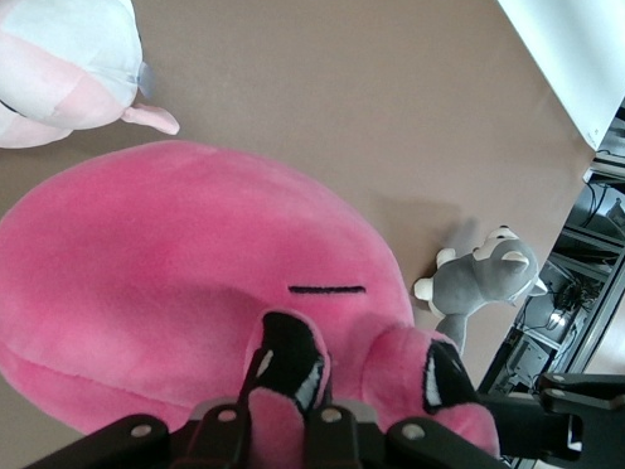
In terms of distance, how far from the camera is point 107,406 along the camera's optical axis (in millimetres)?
158

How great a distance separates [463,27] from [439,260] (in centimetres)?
39.5

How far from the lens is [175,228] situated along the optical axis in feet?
0.580

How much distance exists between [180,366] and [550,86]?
97.4 centimetres

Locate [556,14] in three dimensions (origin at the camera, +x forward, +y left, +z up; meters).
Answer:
(0.854, -0.442, 0.398)

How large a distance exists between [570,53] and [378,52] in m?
0.506

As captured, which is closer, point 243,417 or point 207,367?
point 243,417

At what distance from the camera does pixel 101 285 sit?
0.548 ft

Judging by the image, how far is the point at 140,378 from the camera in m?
0.159

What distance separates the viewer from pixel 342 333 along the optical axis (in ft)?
0.558

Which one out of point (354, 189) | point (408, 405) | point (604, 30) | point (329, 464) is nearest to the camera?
point (329, 464)

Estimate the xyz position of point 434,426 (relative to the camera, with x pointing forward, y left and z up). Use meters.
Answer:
(0.113, -0.028, -0.044)

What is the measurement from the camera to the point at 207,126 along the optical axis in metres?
0.544

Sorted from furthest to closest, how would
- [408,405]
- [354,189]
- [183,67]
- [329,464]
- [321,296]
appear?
[354,189] → [183,67] → [321,296] → [408,405] → [329,464]

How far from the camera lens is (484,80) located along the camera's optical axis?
80.3cm

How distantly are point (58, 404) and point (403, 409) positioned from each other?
4.34 inches

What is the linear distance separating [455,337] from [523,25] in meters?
0.546

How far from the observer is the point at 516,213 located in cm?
100.7

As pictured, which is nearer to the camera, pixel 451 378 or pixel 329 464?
pixel 329 464

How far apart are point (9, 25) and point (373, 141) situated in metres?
0.493

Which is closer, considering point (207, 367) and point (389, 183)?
point (207, 367)

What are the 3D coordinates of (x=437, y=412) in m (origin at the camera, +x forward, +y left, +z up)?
(0.146, -0.037, -0.053)

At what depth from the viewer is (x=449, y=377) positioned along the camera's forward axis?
0.512 ft
